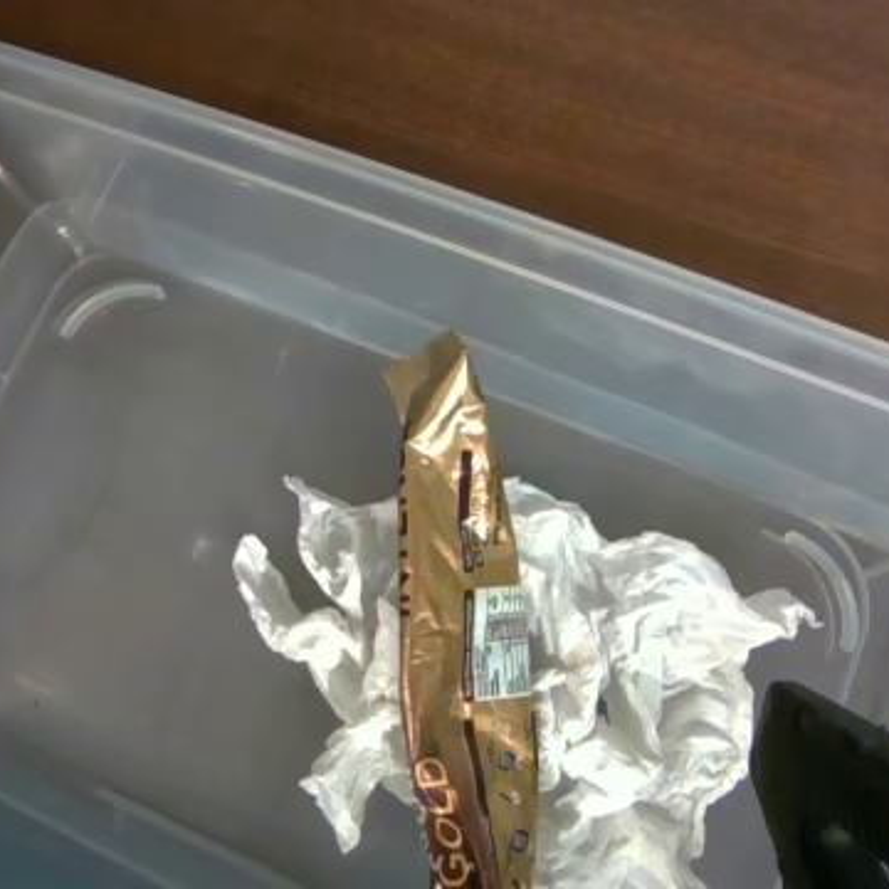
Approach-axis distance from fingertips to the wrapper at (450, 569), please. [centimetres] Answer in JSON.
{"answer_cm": 10.5}
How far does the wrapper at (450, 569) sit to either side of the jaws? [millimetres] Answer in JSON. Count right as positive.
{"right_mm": 21}
